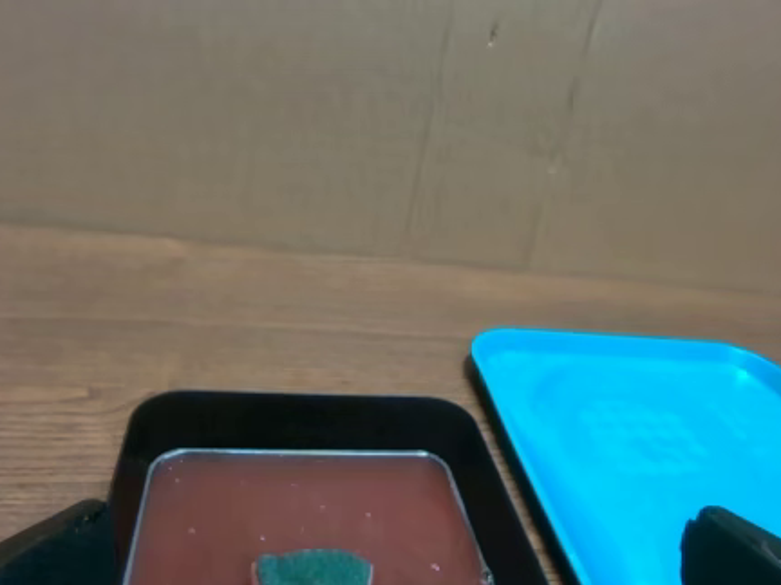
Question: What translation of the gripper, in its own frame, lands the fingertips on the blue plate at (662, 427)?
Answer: right by 0.197 m, down by 0.191 m, forward by 0.294 m

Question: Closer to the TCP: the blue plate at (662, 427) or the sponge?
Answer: the sponge

